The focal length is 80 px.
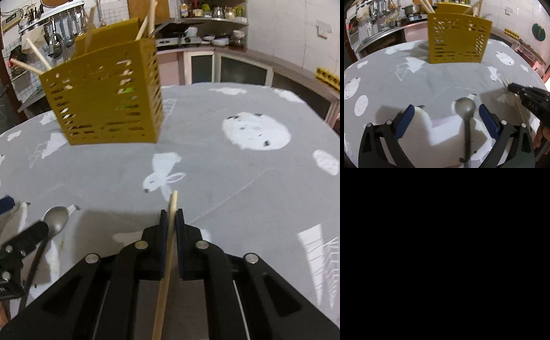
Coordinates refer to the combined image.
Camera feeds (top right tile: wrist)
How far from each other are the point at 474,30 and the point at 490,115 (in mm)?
174

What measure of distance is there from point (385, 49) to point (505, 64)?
0.47 metres

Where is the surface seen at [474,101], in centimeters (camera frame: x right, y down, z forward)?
(5.0, 3.2, 14.4)

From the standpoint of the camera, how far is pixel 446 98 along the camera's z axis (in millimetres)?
146

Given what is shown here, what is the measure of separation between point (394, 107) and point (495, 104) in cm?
19.7

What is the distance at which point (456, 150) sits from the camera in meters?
0.09

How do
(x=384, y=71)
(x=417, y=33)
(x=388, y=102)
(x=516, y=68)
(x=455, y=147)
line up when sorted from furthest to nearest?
(x=417, y=33) > (x=516, y=68) > (x=384, y=71) > (x=388, y=102) > (x=455, y=147)

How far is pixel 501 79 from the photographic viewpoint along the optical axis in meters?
0.19

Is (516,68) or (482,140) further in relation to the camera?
(516,68)

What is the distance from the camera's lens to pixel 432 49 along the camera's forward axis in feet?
0.59

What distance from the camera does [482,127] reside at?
11.3 centimetres

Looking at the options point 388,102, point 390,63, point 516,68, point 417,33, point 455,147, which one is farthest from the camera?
point 417,33

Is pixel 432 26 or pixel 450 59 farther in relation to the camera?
pixel 450 59

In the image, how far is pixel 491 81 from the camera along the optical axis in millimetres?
180

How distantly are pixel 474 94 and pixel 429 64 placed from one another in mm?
133

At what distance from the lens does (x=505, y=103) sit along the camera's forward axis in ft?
0.47

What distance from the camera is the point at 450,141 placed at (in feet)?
0.32

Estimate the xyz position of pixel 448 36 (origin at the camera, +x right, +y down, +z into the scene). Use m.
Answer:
(0.003, -0.104, 0.158)

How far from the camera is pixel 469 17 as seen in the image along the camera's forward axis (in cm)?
12.7

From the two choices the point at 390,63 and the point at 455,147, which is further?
the point at 390,63

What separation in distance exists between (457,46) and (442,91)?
0.365 ft

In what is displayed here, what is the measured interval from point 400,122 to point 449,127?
7.4 centimetres

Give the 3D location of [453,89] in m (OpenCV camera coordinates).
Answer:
(0.012, 0.010, 0.160)
